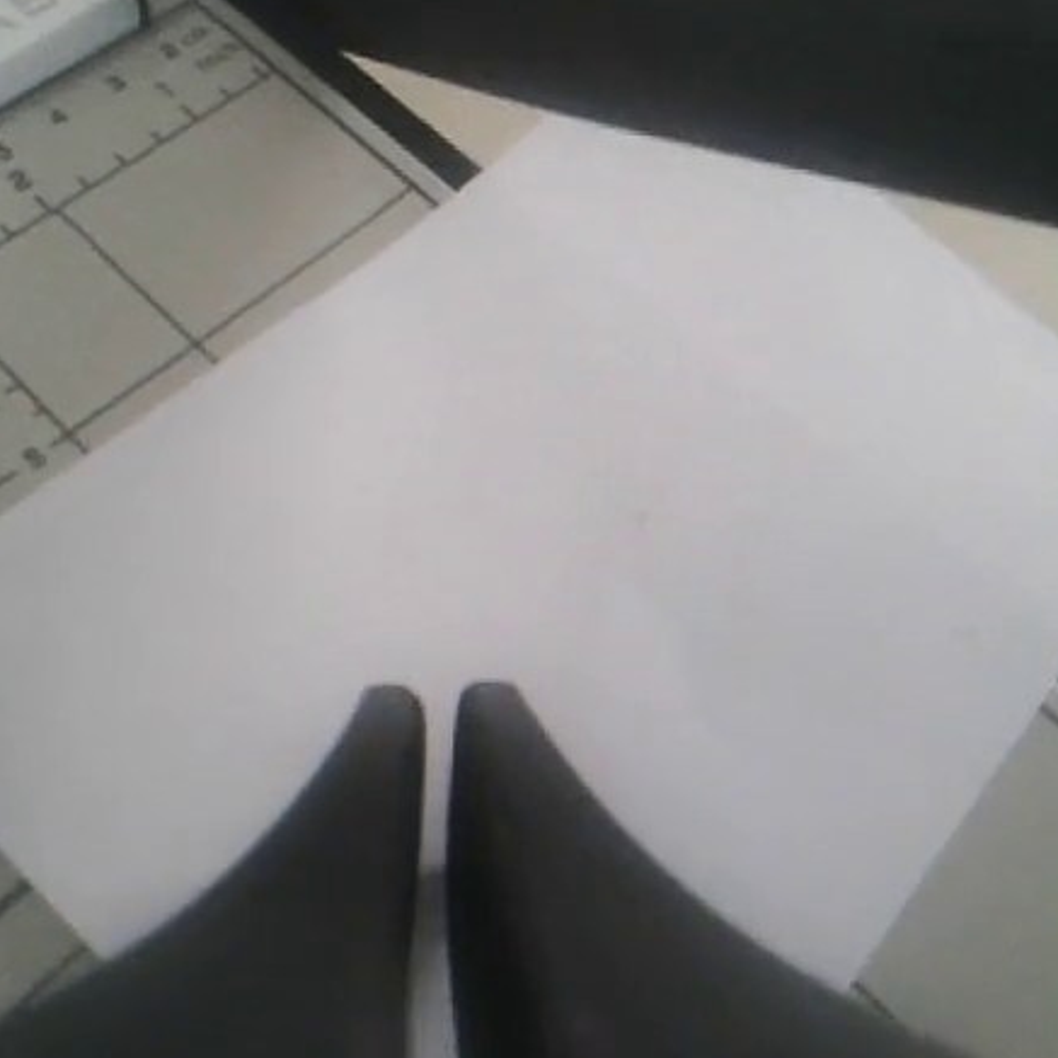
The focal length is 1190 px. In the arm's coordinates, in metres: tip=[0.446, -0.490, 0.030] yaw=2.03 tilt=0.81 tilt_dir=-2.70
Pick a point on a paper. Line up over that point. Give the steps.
Paper: pixel (533, 483)
Going straight down, the gripper lands at: (467, 844)
Offset right in the image ~ 0.009 m
Offset up in the image ~ 0.047 m
Image right, in the arm's axes = (cos(yaw), sin(yaw)) = (cos(2.03), sin(2.03)) = (-0.443, 0.896)
Image up, in the arm's axes = (-sin(yaw), cos(yaw)) = (-0.896, -0.443)
Move = offset right * image right + offset up * image up = 0.009 * (-0.443, 0.896) + 0.047 * (-0.896, -0.443) = (-0.046, -0.013) m
Target = tip + move = (0.446, -0.490) + (-0.046, -0.013) = (0.400, -0.503) m
Length of the move = sqrt((-0.046)**2 + (-0.013)**2) = 0.048 m
Lined up to begin with (within 0.02 m)? 0.048 >= 0.02, so no
